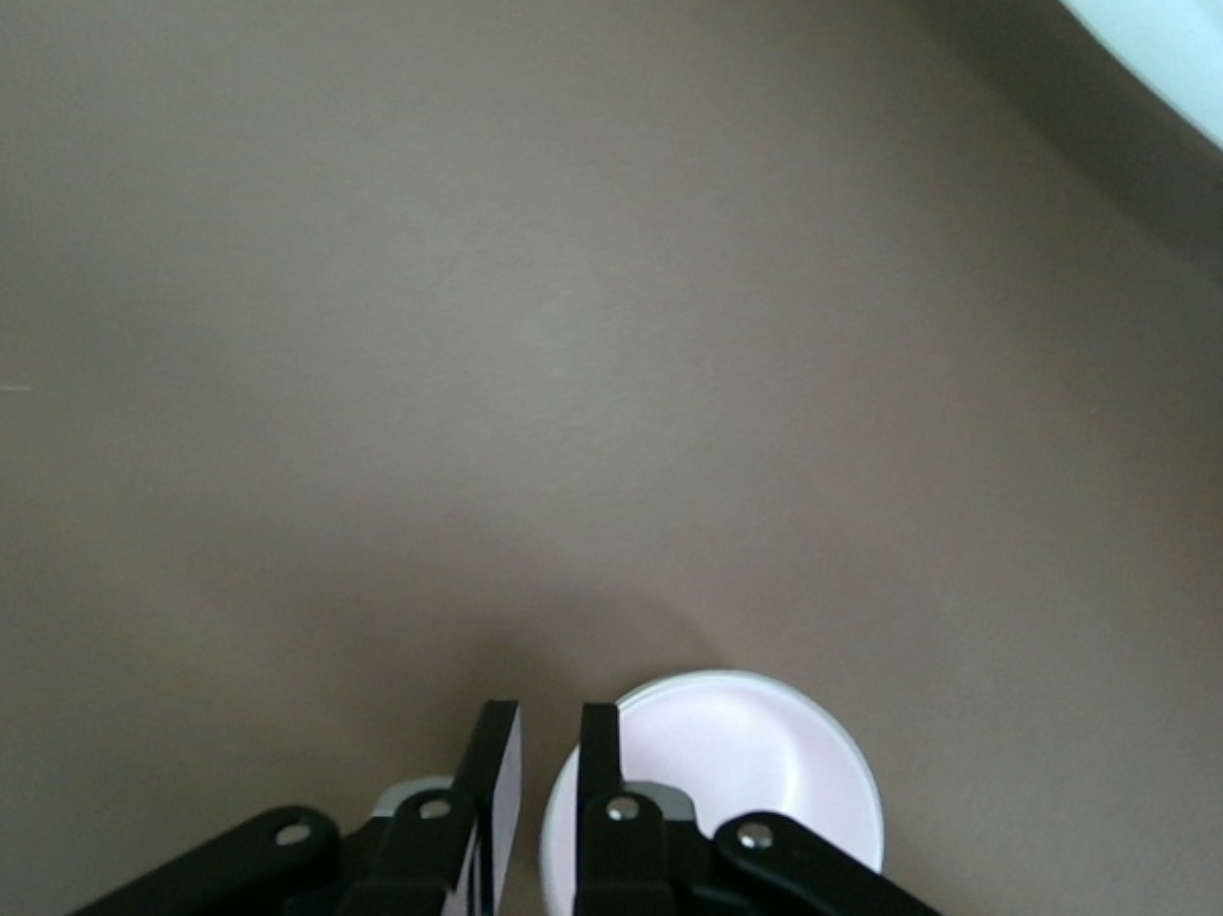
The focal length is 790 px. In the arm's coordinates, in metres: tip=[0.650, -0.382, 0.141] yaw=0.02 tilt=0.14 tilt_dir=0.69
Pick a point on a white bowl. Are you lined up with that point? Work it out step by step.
White bowl: pixel (736, 738)
Where the gripper would land: (535, 615)
Offset right in the image ≈ 0.071 m
Offset up in the image ≈ -0.044 m
Image right, in the arm's axes = (cos(yaw), sin(yaw)) = (cos(0.02), sin(0.02)) = (1.000, 0.020)
Image up, in the arm's axes = (-sin(yaw), cos(yaw)) = (-0.020, 1.000)
Move = offset right × image right + offset up × image up = 0.071 × (1.000, 0.020) + (-0.044) × (-0.020, 1.000) = (0.072, -0.043) m
New position = tip + move = (0.650, -0.382) + (0.072, -0.043) = (0.722, -0.425) m
Length of the move = √(0.072² + (-0.043)²) = 0.084 m
Lined up (within 0.02 m)? 0.084 ≥ 0.02, so no
